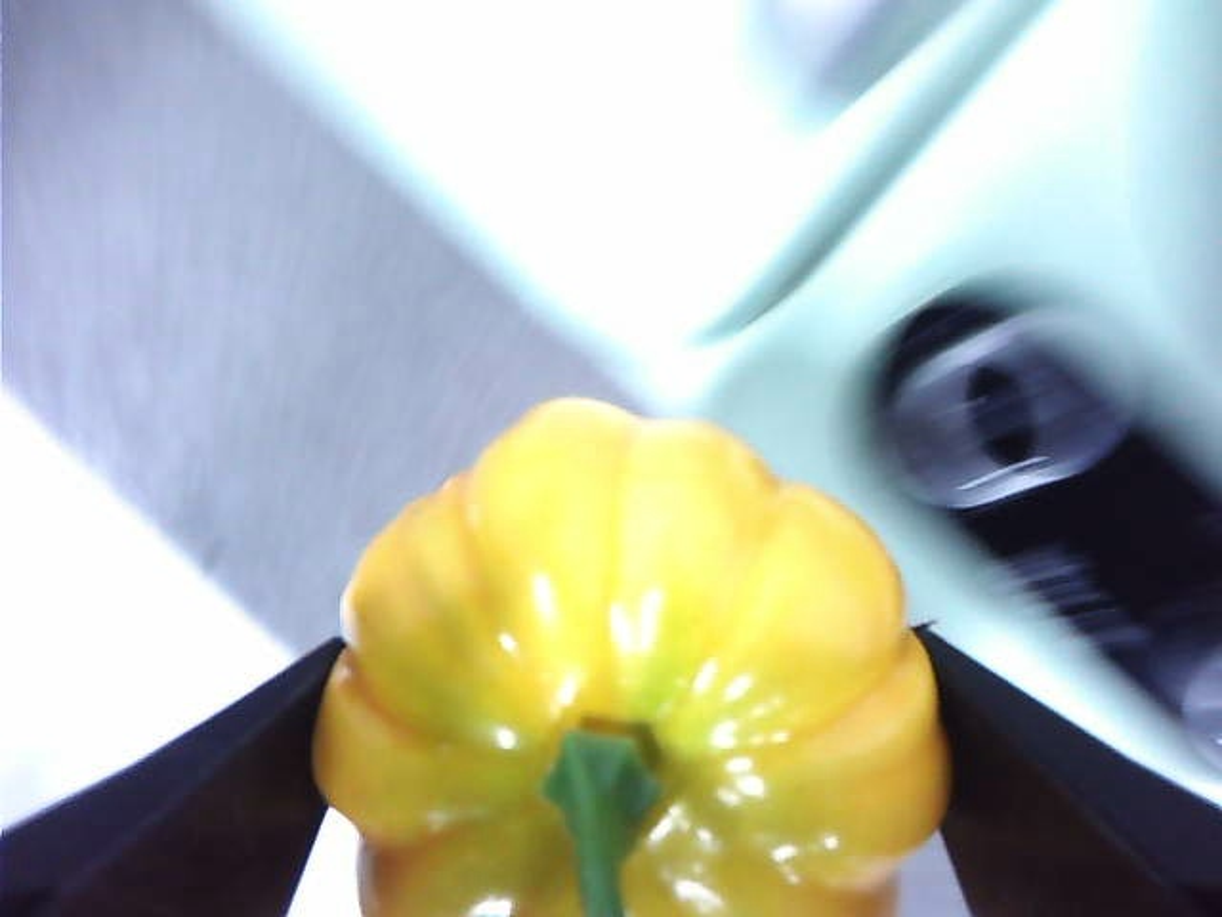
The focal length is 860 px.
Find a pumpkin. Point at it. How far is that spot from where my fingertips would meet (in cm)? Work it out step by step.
Where the fingertips would meet: pixel (633, 663), depth ≈ 12.3 cm
Pumpkin: pixel (631, 671), depth ≈ 9.3 cm
Forward = object depth − fingertip depth = 9.3 − 12.3 = -3.0 cm
Right of the fingertips ≈ 0.0 cm
Down from the fingertips ≈ -0.6 cm
Straight-line distance = √(forward² + right² + down²) = √((-3.0)² + 0.0² + (-0.6)²) = 3.1 cm
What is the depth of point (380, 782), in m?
0.10
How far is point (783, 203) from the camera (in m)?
0.20
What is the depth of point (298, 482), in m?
0.27
